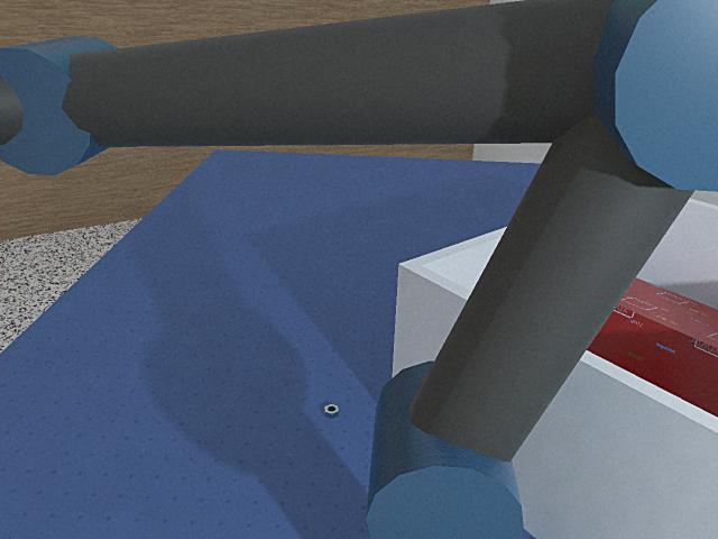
Which is farther away in this picture, the surface at (104, 117) or the surface at (64, 475)?
a. the surface at (64, 475) b. the surface at (104, 117)
a
Can you tell if the box seen at (710, 358) is more than 20 cm away from the camera?
a. No b. Yes
b
If you measured from the camera, would the surface at (486, 338) or the surface at (323, 419) be closer?
a. the surface at (323, 419) b. the surface at (486, 338)
b
From the camera's point of view, which is nearer: the surface at (513, 98) or the surface at (537, 489)?
a. the surface at (513, 98) b. the surface at (537, 489)
a
